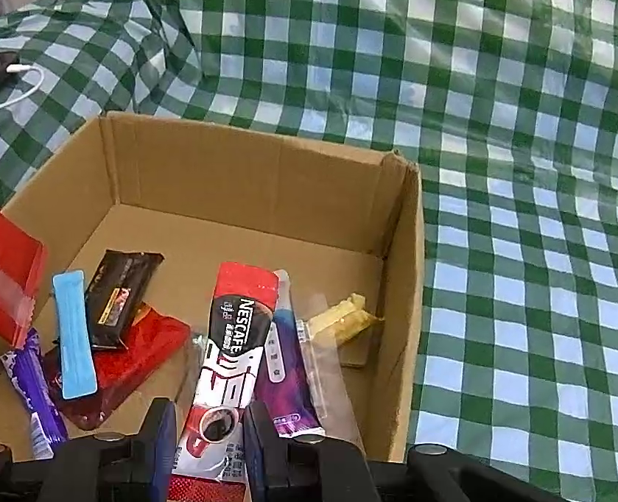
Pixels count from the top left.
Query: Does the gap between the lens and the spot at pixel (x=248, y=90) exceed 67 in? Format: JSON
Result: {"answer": false}
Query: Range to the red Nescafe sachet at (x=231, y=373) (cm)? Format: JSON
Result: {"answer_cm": 14.8}
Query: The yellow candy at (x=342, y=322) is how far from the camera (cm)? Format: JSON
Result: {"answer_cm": 39.3}
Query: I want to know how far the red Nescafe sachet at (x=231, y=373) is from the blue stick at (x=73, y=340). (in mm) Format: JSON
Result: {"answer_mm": 250}
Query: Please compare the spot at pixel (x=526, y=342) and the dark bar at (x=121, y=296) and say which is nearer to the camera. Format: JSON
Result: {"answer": "dark bar at (x=121, y=296)"}
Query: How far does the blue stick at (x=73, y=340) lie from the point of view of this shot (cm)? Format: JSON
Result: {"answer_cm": 35.3}
